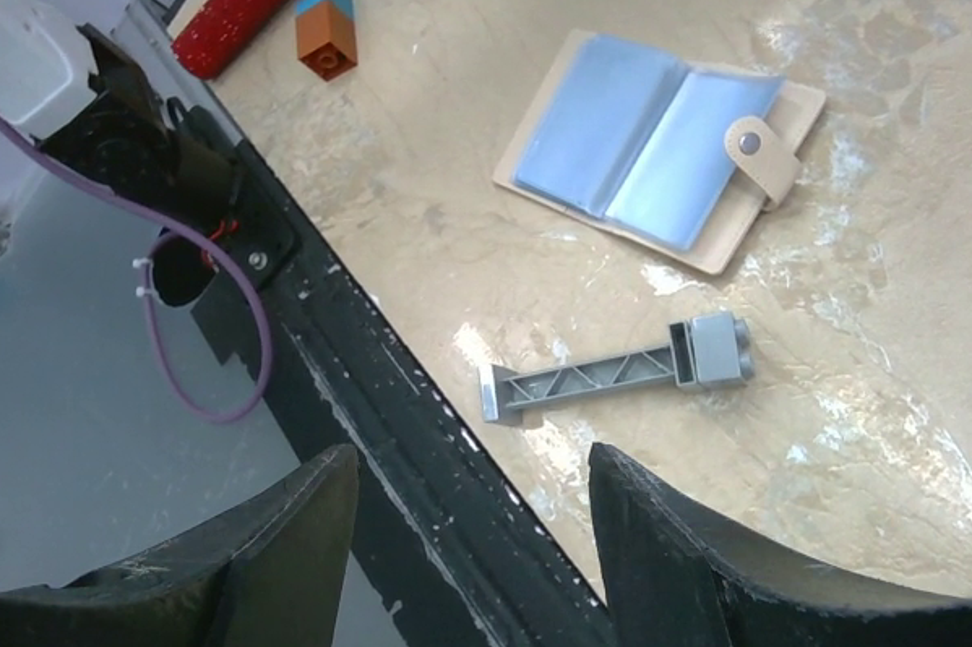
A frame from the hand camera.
### Determine whether the wallet is within 35 cm of the end-effector fingertips.
a) No
b) Yes
b)

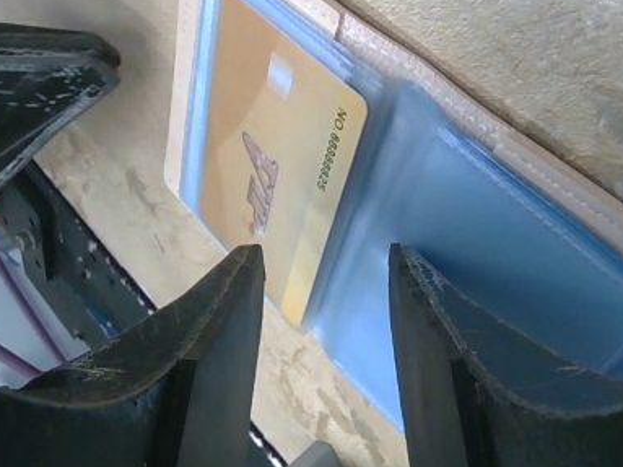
### Determine whether the gold card is within 6.7 cm of the end-effector fingertips.
a) Yes
b) No
a)

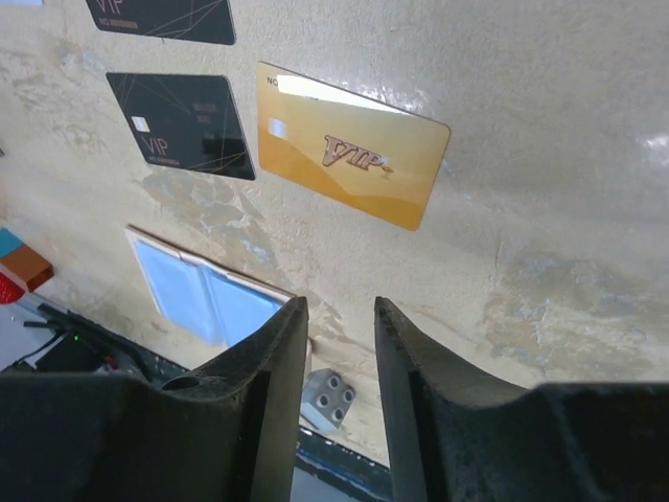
### Determine whether the gold card at column 368, row 154 is within 10 cm of the end-effector fingertips.
a) No
b) Yes
b)

